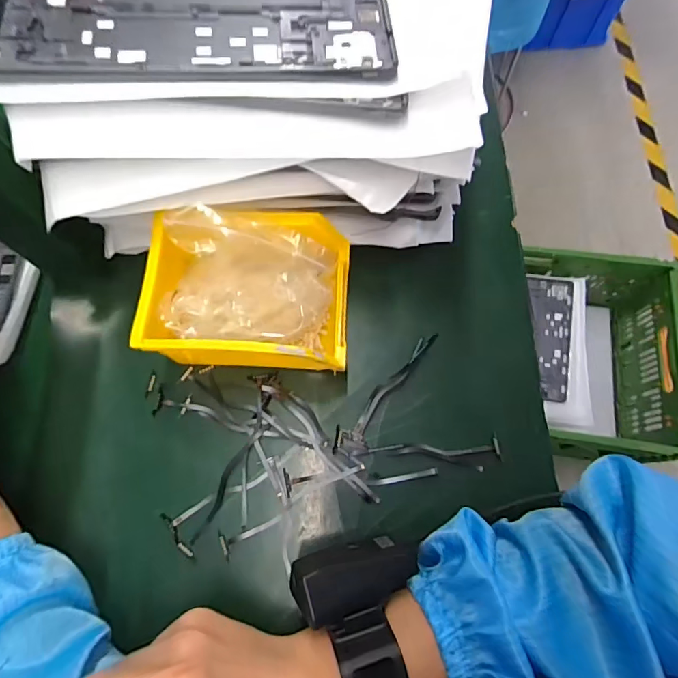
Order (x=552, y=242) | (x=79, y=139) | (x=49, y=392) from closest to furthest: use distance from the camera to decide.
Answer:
1. (x=79, y=139)
2. (x=49, y=392)
3. (x=552, y=242)

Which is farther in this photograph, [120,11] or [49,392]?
[49,392]

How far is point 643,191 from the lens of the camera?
46.31 inches

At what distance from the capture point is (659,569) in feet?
0.762

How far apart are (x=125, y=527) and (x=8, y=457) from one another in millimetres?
109

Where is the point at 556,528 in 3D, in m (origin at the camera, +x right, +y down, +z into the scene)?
(0.133, 0.116, 0.276)

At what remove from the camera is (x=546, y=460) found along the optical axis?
341 mm

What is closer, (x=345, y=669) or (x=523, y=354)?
(x=345, y=669)

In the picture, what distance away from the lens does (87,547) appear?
31.6 centimetres

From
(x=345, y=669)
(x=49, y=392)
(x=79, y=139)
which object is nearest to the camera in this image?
(x=345, y=669)

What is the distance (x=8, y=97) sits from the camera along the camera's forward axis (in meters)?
0.250

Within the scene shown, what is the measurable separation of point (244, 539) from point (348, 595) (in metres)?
0.093

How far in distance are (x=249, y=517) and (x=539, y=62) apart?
5.129 feet

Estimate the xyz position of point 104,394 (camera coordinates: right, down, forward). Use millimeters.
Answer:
(-183, 43, 350)

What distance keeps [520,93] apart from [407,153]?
4.300 ft

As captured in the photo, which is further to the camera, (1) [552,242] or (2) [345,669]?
(1) [552,242]

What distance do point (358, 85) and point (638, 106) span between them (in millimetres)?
1417

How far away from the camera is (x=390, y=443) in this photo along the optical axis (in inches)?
13.35

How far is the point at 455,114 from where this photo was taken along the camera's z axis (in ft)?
0.886

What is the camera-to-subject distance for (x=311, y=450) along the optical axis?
338 mm

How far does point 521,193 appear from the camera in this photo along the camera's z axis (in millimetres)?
1348

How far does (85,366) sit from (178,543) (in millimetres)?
155

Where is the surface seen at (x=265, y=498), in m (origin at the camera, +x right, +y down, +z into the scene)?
(-0.053, 0.116, 0.328)
